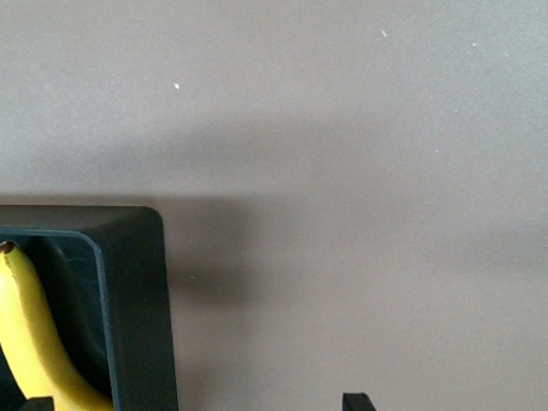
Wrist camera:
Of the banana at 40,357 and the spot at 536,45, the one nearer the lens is the spot at 536,45.
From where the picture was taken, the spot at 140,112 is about 33.2 cm away.
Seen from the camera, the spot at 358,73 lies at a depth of 30.0 cm.
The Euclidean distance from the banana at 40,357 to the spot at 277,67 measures 27.3 cm.
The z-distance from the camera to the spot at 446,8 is 28.5 cm.
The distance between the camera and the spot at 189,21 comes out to 31.3 cm.
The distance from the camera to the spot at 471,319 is 31.9 cm.
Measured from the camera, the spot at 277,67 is 30.8 cm away.
